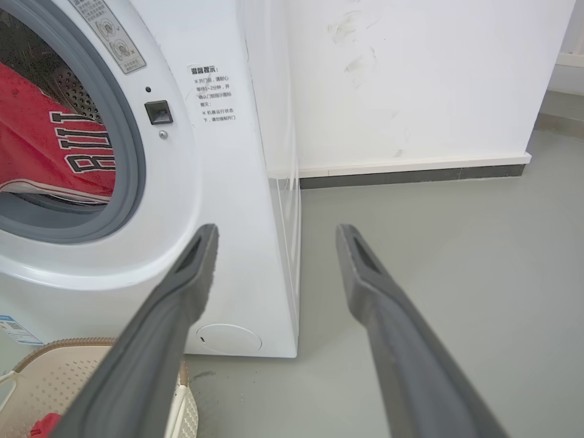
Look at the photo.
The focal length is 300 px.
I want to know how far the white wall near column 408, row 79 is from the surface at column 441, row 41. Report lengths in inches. 4.3 inches
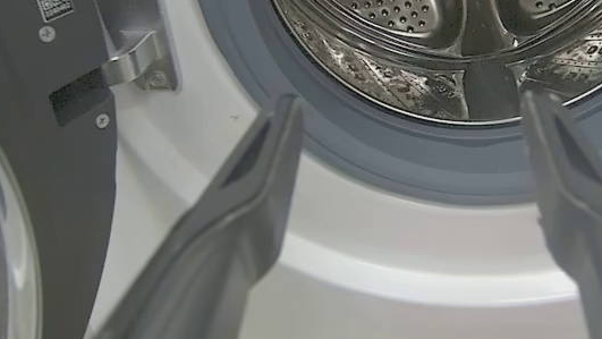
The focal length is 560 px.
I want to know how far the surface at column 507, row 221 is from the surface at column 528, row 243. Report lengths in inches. 1.1 inches
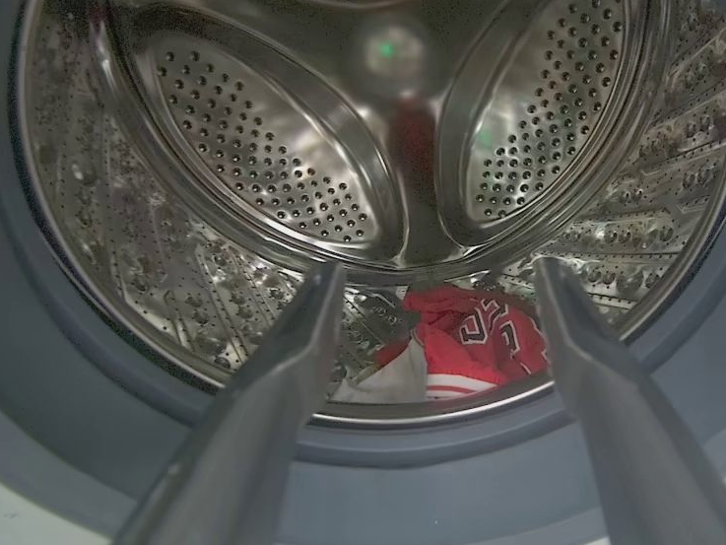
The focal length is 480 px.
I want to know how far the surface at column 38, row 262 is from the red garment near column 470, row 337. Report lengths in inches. 11.5 inches
